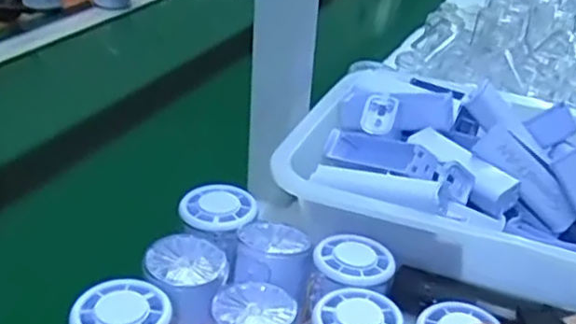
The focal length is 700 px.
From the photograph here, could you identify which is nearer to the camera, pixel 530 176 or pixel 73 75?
pixel 530 176

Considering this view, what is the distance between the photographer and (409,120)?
24.22 inches

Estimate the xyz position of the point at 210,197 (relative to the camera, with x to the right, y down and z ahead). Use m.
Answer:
(-0.058, 0.027, 0.532)

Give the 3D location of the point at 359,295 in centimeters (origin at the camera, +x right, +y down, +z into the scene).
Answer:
(4.6, 8.7, 44.6)

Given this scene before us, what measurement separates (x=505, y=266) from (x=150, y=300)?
0.243 meters

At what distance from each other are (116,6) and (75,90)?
0.167m

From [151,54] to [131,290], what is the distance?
0.767 m

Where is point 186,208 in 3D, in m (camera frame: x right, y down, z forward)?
(-0.075, 0.035, 0.524)

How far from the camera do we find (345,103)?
64.2cm

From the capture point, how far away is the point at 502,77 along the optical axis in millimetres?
806

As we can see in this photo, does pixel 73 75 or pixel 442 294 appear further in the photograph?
pixel 73 75

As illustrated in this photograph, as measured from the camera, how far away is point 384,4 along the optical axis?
2.162m

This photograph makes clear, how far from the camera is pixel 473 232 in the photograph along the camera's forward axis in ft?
1.543

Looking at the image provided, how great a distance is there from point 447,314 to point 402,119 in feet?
0.747

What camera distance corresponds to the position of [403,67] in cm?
81.0

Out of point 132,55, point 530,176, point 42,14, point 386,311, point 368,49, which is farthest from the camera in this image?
point 368,49

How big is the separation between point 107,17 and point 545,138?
672mm

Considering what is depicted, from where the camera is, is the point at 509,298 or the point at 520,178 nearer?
the point at 509,298

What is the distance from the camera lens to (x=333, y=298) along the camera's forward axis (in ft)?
1.452

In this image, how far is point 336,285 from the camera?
1.505ft

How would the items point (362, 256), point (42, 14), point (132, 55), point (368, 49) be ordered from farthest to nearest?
point (368, 49) > point (132, 55) > point (42, 14) > point (362, 256)

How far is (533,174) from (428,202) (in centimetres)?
12.0

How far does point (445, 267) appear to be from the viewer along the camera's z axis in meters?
0.509
